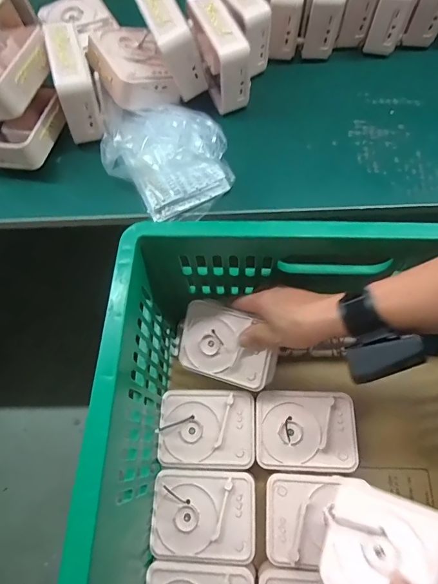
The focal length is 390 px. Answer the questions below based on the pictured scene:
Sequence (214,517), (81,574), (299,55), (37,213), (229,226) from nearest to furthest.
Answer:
(81,574) → (229,226) → (214,517) → (37,213) → (299,55)

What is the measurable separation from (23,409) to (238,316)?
0.903 m

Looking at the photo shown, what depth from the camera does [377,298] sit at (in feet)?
1.230

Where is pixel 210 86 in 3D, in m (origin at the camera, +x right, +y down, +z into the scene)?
(-0.012, -0.300, 0.564)

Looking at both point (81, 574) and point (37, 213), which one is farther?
point (37, 213)

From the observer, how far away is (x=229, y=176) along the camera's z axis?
504 mm

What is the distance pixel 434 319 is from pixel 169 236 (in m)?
0.268

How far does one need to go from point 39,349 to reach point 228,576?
742 millimetres

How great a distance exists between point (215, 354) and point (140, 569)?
26.3 cm

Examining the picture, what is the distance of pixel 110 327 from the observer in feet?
1.227

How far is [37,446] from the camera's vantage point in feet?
3.554

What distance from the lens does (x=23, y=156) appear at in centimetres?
48.8

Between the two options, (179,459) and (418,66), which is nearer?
(179,459)

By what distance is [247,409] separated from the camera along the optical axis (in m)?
0.515

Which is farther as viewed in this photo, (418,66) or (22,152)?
(418,66)

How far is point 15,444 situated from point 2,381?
0.637 ft

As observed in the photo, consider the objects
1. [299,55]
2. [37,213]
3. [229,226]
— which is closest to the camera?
[229,226]

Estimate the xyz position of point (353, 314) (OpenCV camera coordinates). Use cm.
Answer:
(13.3, 2.2, 38.1)

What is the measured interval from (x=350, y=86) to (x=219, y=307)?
37.3cm

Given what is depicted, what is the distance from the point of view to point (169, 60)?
0.495m

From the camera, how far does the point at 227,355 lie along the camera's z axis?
0.507 m

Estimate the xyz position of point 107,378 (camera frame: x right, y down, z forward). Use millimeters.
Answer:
(-101, 79, 351)

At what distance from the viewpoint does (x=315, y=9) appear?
0.514 m
